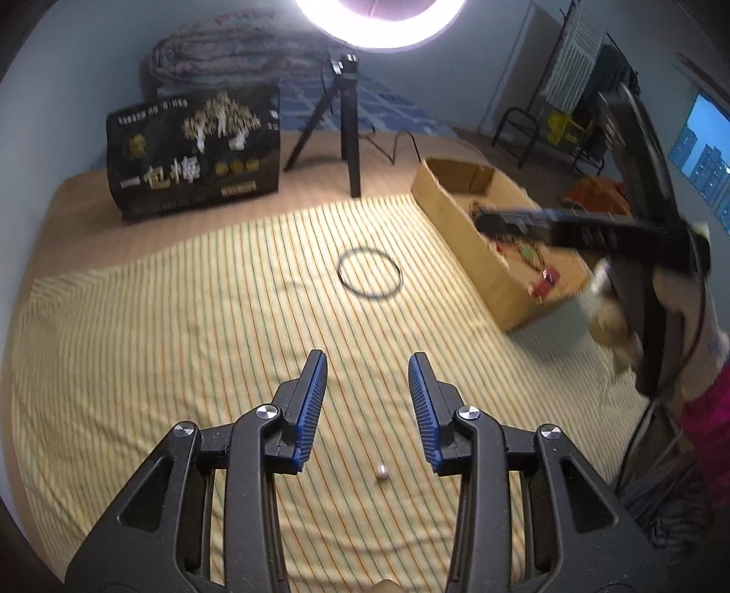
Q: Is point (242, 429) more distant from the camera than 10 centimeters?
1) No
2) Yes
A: 1
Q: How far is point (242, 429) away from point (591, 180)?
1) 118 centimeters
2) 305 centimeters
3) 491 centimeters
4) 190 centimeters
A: 4
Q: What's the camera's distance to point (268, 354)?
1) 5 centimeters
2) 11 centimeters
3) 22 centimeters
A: 3
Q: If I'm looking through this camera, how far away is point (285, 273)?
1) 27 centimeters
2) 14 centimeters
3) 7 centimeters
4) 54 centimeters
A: 1
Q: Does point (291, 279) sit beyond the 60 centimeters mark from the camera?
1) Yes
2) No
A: 2
